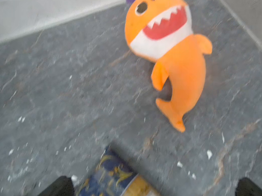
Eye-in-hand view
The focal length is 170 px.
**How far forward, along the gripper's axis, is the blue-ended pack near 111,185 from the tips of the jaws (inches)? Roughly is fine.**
3 in

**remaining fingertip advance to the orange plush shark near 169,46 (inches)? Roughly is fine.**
8 in

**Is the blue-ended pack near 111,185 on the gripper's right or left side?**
left

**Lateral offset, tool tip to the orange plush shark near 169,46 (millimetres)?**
right 26 mm

